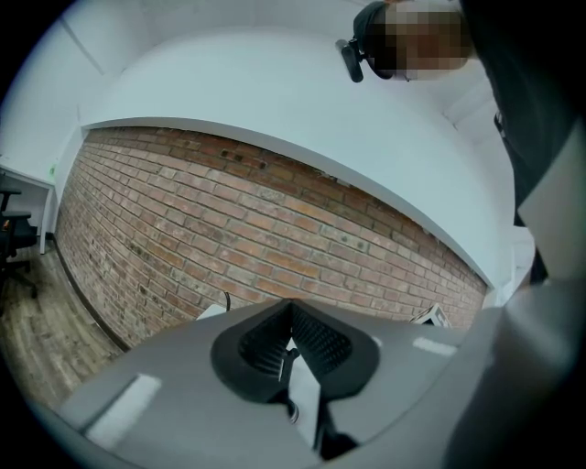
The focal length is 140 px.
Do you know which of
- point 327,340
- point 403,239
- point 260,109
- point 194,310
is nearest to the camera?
point 327,340

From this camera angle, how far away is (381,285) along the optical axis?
57.7 centimetres

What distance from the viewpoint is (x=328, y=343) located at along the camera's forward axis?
6.5 centimetres

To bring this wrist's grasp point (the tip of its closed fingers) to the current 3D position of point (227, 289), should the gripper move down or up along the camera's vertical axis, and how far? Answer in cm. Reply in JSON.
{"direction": "down", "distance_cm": 17.3}

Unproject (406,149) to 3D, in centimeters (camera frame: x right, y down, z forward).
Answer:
(55.9, -40.9, 49.8)

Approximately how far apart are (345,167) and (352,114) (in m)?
0.306

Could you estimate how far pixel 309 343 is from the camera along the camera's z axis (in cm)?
8.1

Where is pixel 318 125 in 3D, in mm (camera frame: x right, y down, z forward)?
(104, -421, 451)

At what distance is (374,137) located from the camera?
1.567 feet

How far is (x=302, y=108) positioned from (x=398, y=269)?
2.862 ft

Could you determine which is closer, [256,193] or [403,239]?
[256,193]

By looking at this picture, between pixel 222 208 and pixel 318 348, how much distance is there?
22.57 inches

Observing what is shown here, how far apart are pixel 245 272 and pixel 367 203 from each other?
618 millimetres

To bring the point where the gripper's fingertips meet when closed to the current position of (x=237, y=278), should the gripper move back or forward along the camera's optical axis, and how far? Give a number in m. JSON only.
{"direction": "forward", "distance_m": 0.403}

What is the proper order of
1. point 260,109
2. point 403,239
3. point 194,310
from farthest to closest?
point 403,239 → point 194,310 → point 260,109

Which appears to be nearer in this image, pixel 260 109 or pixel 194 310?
pixel 260 109

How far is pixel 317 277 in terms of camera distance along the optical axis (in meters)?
0.547

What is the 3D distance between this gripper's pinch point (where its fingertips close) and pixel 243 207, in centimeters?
50.0

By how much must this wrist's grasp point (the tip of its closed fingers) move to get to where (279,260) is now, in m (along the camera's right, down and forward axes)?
(-0.053, 0.053, 0.427)

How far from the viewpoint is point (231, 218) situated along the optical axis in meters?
0.529

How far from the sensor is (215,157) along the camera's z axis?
0.540 m

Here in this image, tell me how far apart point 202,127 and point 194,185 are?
0.264 m

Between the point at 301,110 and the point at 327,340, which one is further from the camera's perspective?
the point at 301,110

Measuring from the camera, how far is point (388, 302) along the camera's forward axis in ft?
1.887

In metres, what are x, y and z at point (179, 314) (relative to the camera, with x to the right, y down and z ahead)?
(-0.497, 0.363, 0.466)

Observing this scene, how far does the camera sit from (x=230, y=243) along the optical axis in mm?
521

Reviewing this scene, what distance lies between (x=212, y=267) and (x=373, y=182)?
2.337ft
